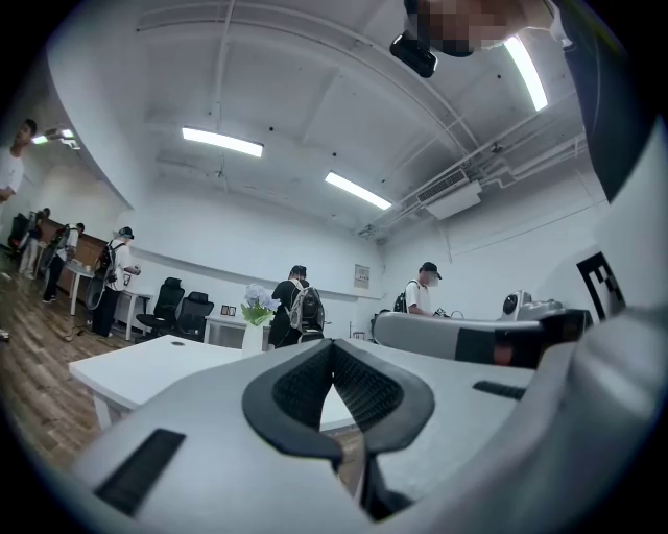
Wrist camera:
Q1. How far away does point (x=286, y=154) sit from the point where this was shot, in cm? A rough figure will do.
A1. about 223 centimeters

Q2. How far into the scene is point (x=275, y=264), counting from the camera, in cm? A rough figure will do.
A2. about 288 centimeters

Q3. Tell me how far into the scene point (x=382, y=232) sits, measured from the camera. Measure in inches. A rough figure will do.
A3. about 152 inches

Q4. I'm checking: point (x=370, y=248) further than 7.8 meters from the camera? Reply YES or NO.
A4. NO

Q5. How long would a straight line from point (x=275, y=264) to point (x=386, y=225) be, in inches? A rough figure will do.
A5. about 98 inches

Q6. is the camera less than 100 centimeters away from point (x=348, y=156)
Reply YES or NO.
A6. NO

